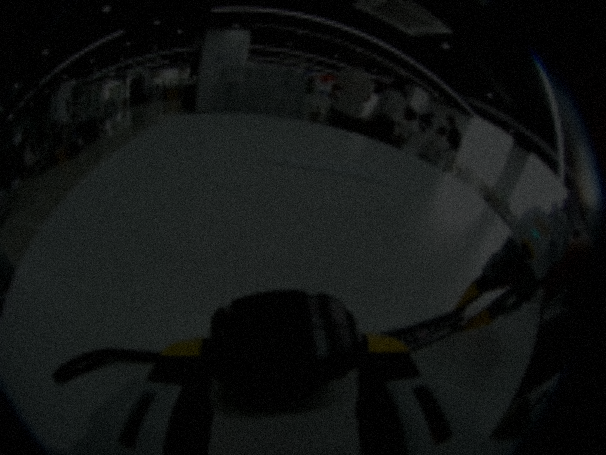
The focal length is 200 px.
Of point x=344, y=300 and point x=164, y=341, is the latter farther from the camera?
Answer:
No.
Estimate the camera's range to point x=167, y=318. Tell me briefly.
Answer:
Roughly 13.4 cm.
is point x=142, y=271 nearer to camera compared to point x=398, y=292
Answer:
Yes.
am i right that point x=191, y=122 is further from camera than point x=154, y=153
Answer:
Yes.
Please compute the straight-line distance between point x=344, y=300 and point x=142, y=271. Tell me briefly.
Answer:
Around 20.1 cm.
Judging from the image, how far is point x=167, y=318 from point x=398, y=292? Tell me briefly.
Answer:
My estimate is 23.1 cm.
